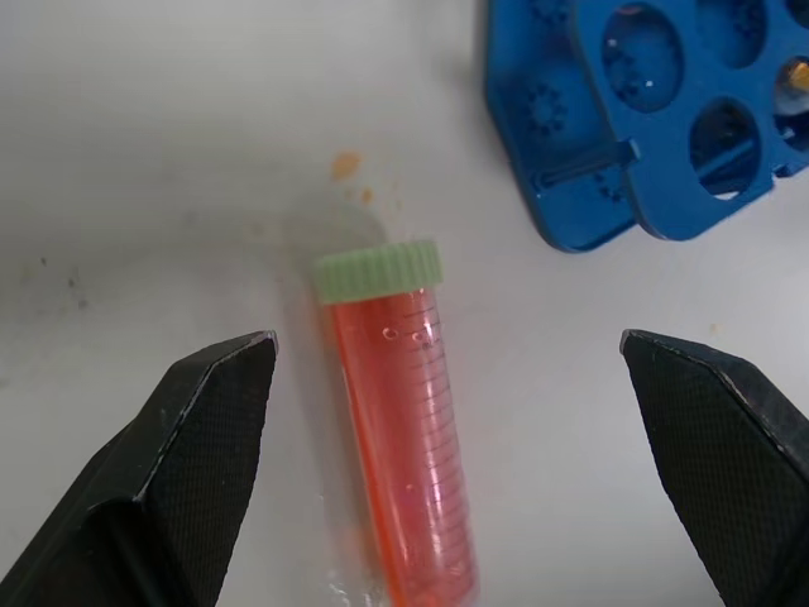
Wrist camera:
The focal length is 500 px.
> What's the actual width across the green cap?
About 0.5 inches.
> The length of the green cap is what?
About 1.3 inches.
